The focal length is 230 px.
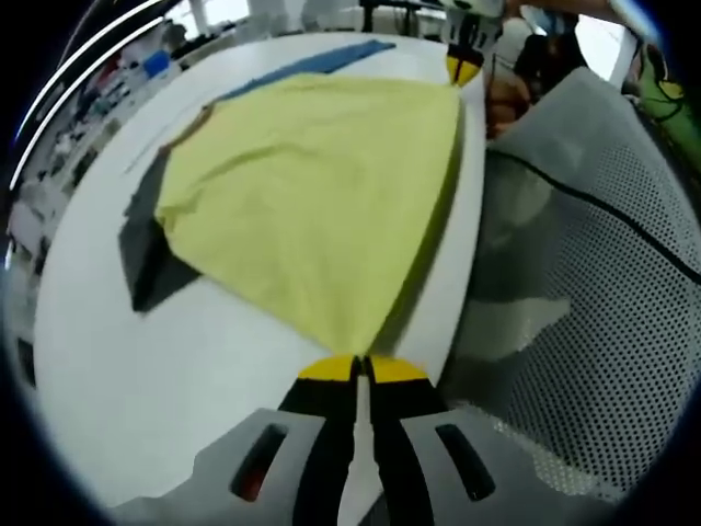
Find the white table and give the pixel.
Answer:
(119, 374)

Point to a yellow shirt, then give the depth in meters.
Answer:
[306, 197], 0.190 meters

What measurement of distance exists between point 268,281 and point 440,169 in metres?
0.177

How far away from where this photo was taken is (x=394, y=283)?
15.8 cm

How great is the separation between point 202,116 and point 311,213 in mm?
318

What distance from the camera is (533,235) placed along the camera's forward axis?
0.446 feet

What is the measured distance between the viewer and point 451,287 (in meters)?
0.158

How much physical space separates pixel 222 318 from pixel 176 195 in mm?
165

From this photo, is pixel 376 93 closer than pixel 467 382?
No

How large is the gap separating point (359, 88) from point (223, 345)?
0.357m

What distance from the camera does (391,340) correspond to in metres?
0.146

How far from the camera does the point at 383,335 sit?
14.7 cm

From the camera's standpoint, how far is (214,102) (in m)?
0.288

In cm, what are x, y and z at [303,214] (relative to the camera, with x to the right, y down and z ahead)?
(-4.5, -3.5, 18.3)

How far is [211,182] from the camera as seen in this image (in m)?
0.202

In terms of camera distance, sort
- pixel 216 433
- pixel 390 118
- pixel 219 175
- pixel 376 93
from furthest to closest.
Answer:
pixel 376 93 → pixel 390 118 → pixel 219 175 → pixel 216 433

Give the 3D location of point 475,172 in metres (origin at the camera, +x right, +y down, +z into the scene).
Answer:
(0.117, -0.086, 0.203)

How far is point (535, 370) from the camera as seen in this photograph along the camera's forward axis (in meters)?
0.093

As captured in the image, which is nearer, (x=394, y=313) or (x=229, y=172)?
(x=394, y=313)
